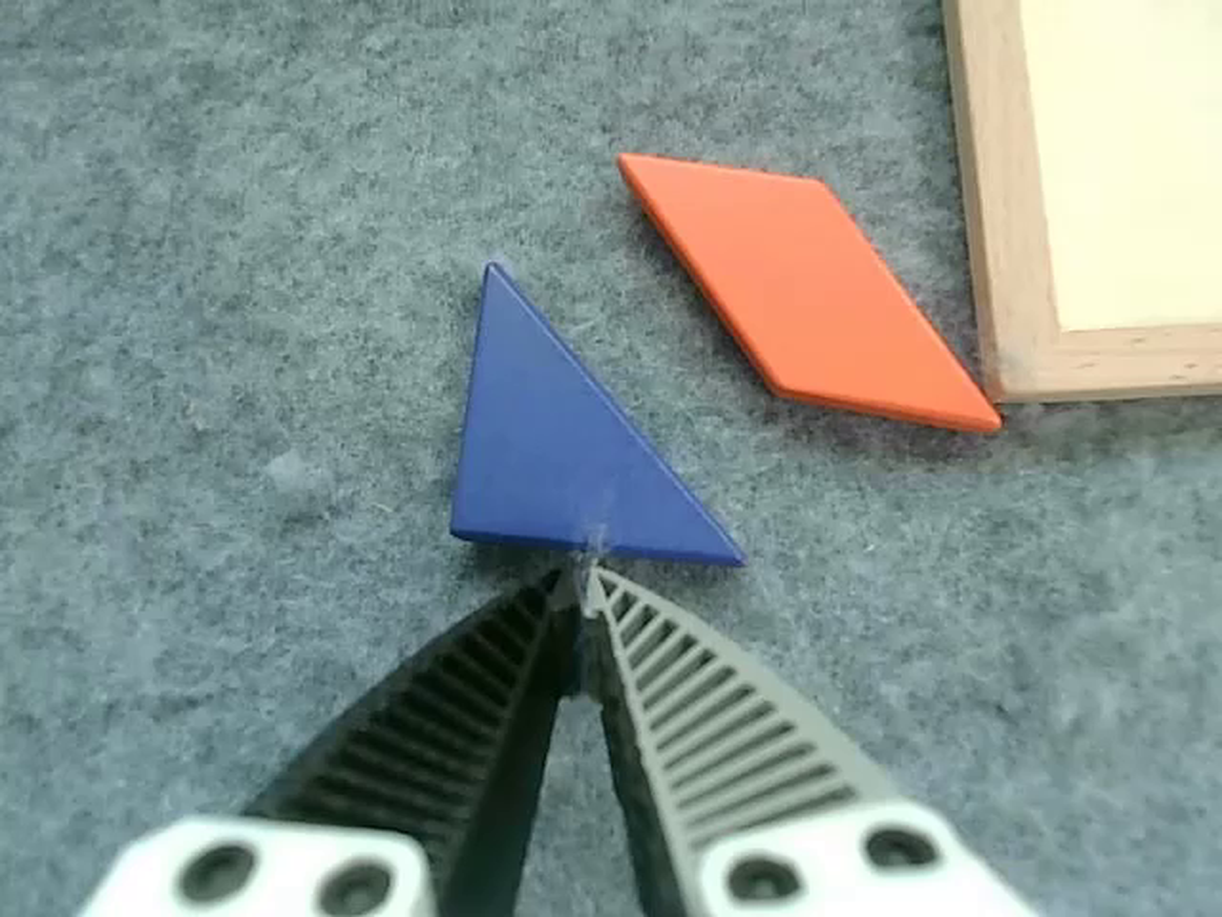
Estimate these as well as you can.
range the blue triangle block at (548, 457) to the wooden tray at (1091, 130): 0.103 m
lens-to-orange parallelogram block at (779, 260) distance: 0.135 m
